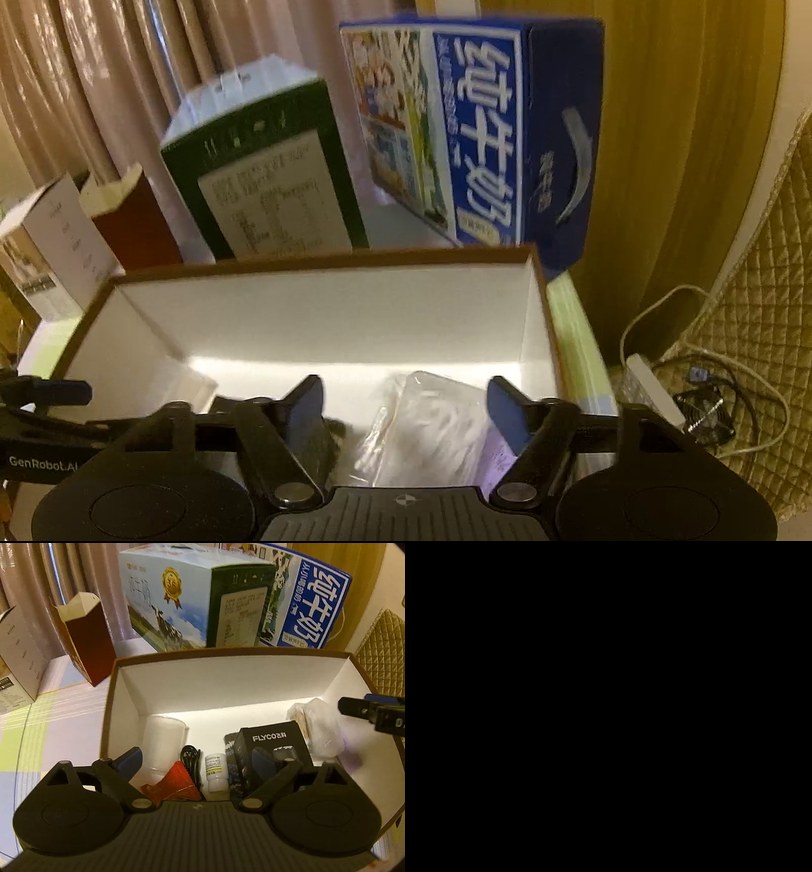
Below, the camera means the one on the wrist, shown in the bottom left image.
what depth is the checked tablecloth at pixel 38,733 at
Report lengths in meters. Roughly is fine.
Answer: 0.25 m
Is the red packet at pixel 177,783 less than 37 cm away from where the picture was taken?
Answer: yes
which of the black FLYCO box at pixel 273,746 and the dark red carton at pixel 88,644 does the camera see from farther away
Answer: the dark red carton
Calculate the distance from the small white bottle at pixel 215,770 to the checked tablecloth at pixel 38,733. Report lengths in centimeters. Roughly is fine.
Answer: 32 cm
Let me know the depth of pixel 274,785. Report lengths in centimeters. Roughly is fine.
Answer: 7 cm
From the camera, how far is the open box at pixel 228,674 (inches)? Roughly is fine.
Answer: 9 in
